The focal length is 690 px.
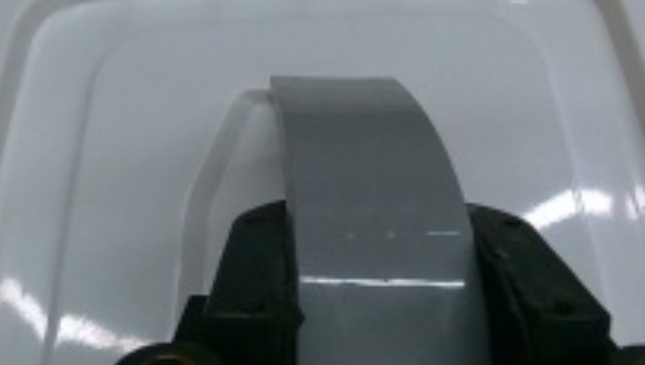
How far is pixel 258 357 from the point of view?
0.08 metres

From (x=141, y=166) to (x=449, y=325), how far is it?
0.11m

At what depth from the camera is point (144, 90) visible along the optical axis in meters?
0.19

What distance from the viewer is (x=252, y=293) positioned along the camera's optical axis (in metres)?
0.08

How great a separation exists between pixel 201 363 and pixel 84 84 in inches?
5.24

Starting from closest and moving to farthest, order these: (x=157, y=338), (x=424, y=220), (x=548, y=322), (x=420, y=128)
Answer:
(x=548, y=322)
(x=424, y=220)
(x=420, y=128)
(x=157, y=338)

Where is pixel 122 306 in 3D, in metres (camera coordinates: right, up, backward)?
(-0.047, -0.029, -0.159)

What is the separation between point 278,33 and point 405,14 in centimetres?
3.7

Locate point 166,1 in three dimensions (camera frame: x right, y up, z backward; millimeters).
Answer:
(-44, 51, -200)

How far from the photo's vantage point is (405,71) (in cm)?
19.4

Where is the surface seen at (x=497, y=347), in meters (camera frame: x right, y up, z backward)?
(0.022, -0.021, -0.085)

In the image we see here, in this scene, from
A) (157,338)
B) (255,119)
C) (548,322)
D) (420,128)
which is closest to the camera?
(548,322)

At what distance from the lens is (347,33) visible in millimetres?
198

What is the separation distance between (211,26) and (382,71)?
1.95 inches

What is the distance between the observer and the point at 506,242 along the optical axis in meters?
0.10

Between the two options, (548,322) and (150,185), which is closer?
(548,322)

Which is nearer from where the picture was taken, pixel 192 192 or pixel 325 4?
pixel 192 192

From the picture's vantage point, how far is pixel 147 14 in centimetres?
19.7

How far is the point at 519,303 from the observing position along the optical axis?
0.265 feet

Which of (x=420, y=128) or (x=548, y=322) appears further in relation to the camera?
(x=420, y=128)

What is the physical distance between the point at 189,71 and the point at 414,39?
2.51 inches

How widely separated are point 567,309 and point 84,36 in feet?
0.51

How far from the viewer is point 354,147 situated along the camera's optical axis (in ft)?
0.37
